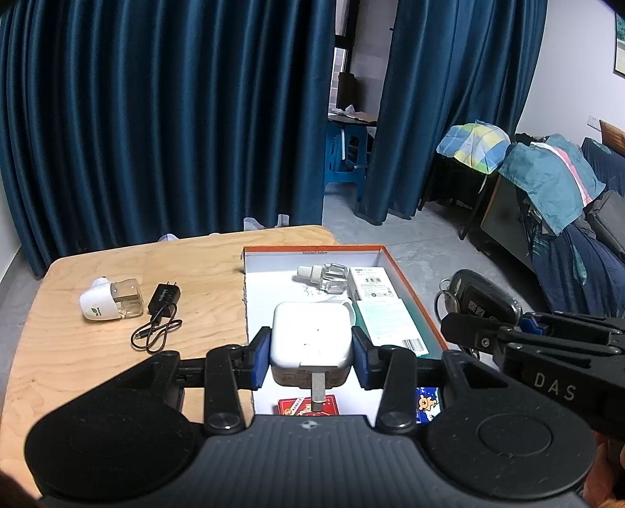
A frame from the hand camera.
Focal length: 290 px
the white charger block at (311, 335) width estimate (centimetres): 4
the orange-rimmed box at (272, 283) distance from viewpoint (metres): 0.45
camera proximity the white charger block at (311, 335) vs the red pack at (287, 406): white charger block
